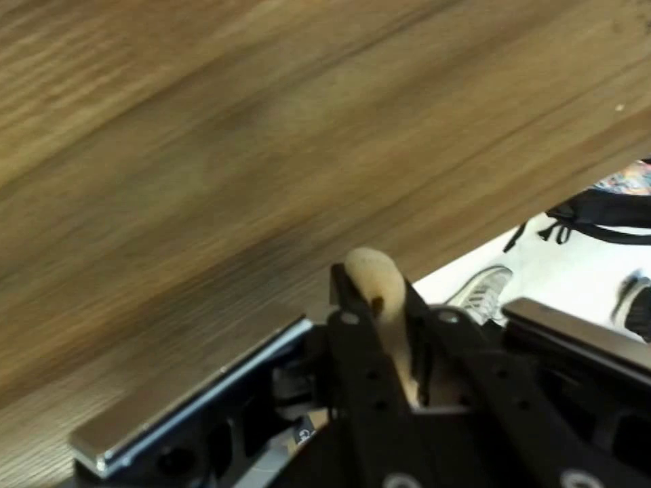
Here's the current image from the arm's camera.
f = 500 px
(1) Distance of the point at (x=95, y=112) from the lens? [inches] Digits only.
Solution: 6
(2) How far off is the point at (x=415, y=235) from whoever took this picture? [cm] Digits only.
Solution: 25
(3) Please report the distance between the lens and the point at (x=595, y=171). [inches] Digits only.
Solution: 11
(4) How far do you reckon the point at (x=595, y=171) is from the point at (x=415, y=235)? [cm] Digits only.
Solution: 11
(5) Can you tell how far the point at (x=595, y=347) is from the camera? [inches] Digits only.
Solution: 5
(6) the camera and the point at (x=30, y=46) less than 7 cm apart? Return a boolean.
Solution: false
